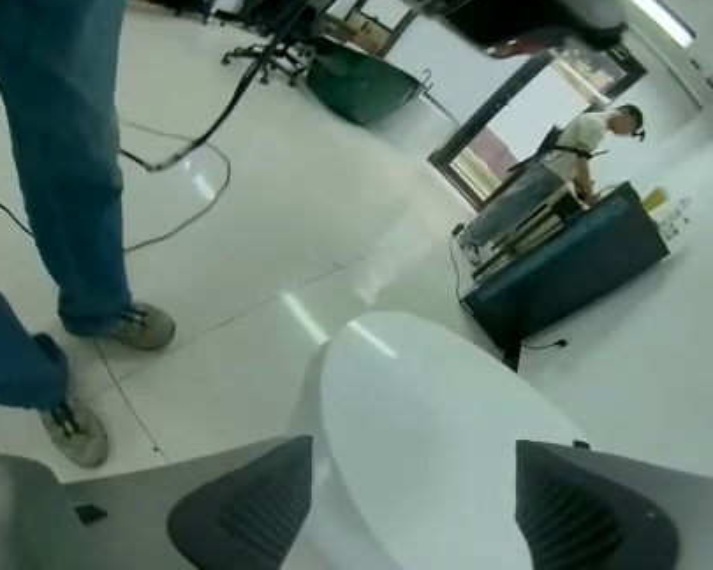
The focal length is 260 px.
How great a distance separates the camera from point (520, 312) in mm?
1259

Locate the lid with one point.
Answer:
(400, 394)

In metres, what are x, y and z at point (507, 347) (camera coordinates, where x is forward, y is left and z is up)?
(1.363, -0.883, -0.362)

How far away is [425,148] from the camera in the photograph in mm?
2933

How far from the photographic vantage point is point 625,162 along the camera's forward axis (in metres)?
1.598

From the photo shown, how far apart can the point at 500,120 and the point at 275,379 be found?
3372mm

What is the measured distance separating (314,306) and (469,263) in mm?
1446

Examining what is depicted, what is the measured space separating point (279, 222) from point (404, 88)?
190.0 centimetres

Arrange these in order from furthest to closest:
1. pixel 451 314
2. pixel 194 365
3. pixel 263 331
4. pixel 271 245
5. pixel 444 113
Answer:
1. pixel 444 113
2. pixel 451 314
3. pixel 271 245
4. pixel 263 331
5. pixel 194 365

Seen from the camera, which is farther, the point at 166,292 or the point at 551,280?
the point at 551,280

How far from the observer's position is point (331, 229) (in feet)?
3.959

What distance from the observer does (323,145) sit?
1.746m

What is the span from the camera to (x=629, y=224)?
2.618ft

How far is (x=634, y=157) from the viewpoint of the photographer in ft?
5.024

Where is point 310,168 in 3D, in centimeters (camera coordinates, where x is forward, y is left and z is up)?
(145.7, 26.6, 65.1)

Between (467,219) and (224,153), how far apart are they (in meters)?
2.304

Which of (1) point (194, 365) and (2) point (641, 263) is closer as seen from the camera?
(1) point (194, 365)

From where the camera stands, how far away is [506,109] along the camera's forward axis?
244.5 centimetres
